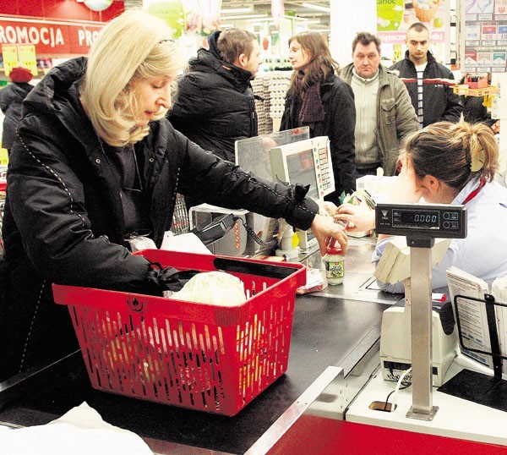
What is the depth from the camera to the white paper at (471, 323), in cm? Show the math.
Edges: (466, 272), (478, 362)
True size across the line of sight ~ 24.8 cm
Apparent size = sqrt((478 - 466)**2 + (362 - 272)**2) = 91 px
Focal length ~ 660 px
Depth = focal length * true size / apparent size = 660 * 24.8 / 91 = 179.9 cm
